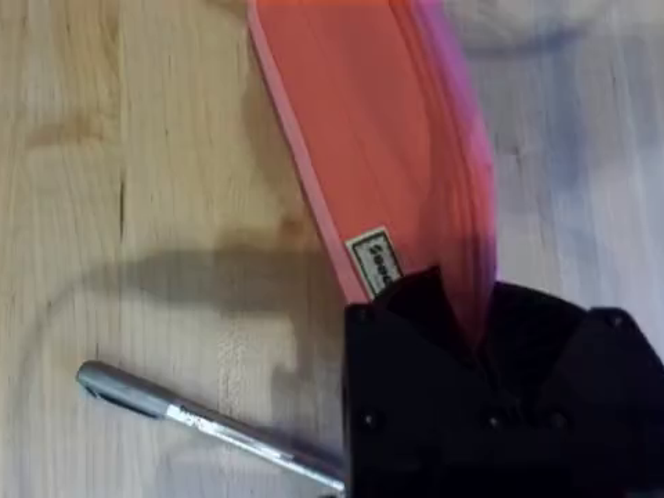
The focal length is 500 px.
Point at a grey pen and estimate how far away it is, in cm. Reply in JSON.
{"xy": [127, 392], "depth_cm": 23.4}
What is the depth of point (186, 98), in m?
0.27
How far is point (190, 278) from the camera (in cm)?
25.2
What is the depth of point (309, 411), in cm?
24.9
